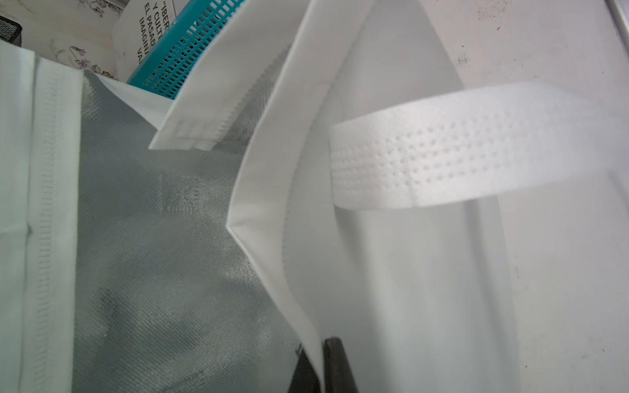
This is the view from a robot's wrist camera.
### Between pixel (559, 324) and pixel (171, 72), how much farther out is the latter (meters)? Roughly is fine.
about 0.27 m

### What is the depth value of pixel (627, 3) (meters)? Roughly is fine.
about 0.22 m

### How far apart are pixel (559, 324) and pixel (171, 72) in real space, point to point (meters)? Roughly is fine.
about 0.63 m

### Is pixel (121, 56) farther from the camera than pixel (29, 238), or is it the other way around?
pixel (121, 56)

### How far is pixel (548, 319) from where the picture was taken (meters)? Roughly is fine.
about 0.24 m

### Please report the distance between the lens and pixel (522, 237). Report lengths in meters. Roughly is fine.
about 0.26 m

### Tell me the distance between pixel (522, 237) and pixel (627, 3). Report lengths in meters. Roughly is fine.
about 0.20 m

